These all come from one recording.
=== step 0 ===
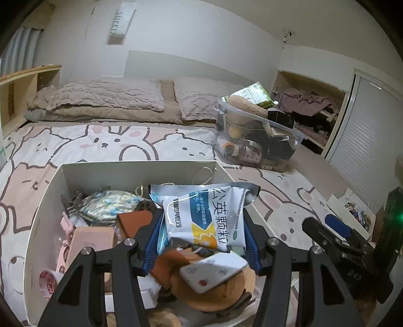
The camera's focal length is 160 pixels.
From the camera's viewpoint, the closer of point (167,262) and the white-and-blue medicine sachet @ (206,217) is the white-and-blue medicine sachet @ (206,217).
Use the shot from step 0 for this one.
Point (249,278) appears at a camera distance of 18.2 centimetres.
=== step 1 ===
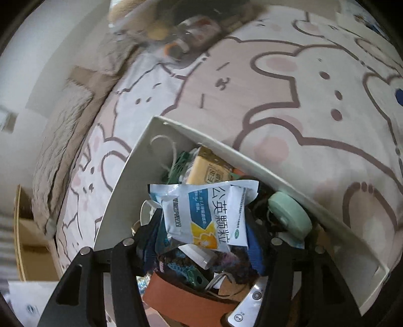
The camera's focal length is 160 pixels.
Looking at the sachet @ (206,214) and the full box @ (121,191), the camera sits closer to the sachet.
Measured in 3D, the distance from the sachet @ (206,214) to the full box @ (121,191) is 11.5 centimetres.
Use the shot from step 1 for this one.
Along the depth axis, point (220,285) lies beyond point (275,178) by 3.9 centimetres.
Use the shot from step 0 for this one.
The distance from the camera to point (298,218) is 38.2 centimetres.
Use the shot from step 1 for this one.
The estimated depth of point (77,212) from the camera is 42.3 centimetres.
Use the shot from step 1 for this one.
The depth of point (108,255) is 6.7 centimetres.
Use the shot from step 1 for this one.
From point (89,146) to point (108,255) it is 53.4 centimetres.
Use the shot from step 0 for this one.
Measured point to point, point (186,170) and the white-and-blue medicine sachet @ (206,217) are 19.7 centimetres apart.
